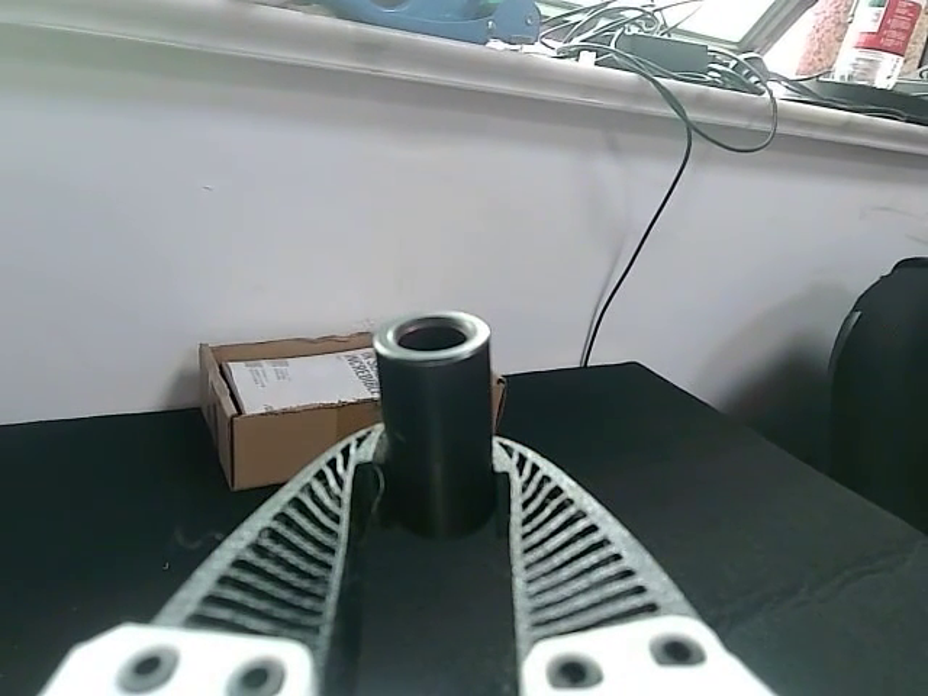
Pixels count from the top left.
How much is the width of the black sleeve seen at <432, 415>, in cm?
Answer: roughly 2.0cm
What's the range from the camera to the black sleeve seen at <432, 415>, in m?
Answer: About 0.113m.
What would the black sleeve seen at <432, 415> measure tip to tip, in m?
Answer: Roughly 0.042m at its longest.
